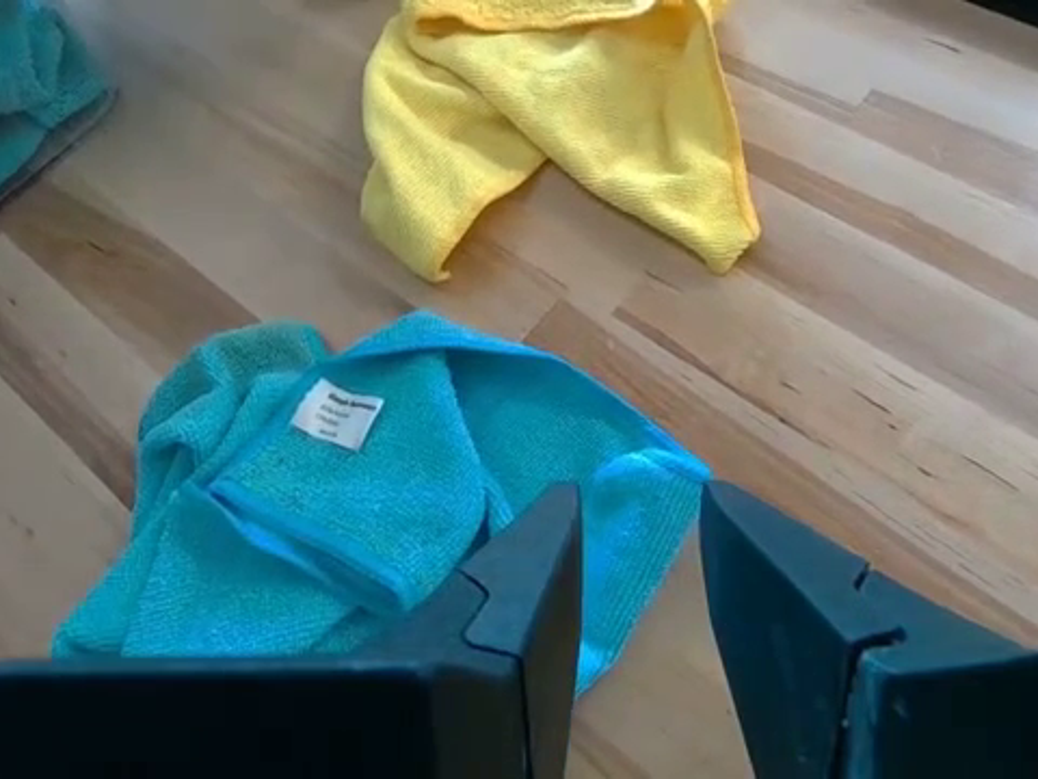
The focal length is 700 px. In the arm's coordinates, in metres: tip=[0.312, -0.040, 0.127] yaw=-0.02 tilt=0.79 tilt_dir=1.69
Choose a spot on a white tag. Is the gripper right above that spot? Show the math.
White tag: pixel (327, 412)
Going straight down, the gripper lands at: (675, 612)
Error right in the picture ≈ -0.120 m
Error up in the picture ≈ 0.069 m
Picture right, in the arm's axes = (cos(yaw), sin(yaw)) = (cos(-0.02), sin(-0.02)) = (1.000, -0.020)
Picture up, in the arm's axes = (-sin(yaw), cos(yaw)) = (0.020, 1.000)
Move = error right · picture right + error up · picture up = -0.120 · (1.000, -0.020) + 0.069 · (0.020, 1.000) = (-0.119, 0.071) m
Goal = tip + move = (0.312, -0.040) + (-0.119, 0.071) = (0.193, 0.031) m
Length of the move = √((-0.119)² + 0.071²) = 0.139 m
Lined up (within 0.02 m)? 0.139 ≥ 0.02, so no
